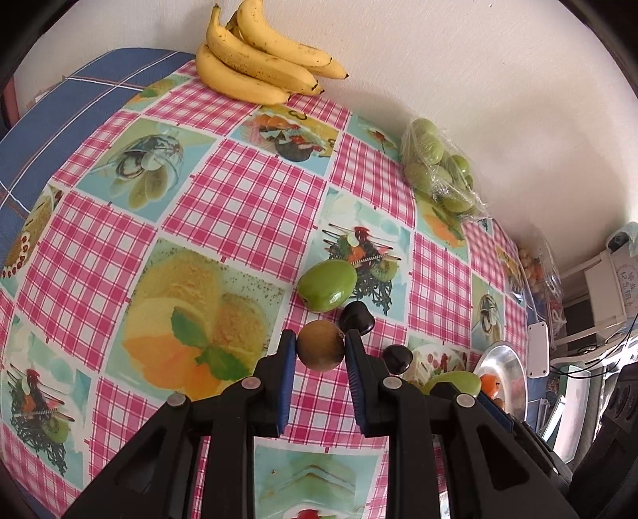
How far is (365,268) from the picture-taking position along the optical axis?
0.239 m

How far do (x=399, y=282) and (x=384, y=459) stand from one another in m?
0.183

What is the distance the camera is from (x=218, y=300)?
17.2cm

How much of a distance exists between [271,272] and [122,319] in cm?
12.7

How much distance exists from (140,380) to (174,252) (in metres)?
0.102

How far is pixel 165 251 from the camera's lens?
165mm

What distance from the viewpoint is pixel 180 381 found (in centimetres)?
14.1

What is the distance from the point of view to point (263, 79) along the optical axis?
9.29 inches

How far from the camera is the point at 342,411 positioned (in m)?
0.180

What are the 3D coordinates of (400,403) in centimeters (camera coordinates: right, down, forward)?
(2.5, 3.9, 6.4)

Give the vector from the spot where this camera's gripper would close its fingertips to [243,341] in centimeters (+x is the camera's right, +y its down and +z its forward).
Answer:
(-5.5, 1.5, 4.0)

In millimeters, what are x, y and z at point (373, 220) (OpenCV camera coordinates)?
(62, -61, 264)

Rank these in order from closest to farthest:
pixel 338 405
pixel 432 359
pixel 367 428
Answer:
pixel 367 428 → pixel 338 405 → pixel 432 359

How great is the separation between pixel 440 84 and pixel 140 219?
443 millimetres

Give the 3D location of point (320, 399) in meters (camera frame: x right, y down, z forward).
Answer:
(0.002, 0.100, 0.177)

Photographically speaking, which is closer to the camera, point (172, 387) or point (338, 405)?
point (172, 387)

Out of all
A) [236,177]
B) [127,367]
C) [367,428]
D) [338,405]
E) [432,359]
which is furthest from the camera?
[432,359]

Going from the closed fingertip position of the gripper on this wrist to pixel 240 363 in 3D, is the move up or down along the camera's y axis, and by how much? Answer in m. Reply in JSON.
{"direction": "down", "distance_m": 0.030}

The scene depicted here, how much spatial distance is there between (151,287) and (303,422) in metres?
0.155

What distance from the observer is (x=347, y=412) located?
0.182 meters

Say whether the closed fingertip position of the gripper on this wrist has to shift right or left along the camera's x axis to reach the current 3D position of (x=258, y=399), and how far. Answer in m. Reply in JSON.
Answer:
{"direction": "left", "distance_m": 0.019}

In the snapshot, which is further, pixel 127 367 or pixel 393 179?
pixel 393 179

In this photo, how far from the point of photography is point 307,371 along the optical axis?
18.2 cm

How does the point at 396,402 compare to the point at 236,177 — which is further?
the point at 236,177

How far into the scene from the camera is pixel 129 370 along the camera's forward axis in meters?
0.126

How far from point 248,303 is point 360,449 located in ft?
0.524

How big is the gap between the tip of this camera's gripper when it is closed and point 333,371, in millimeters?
75
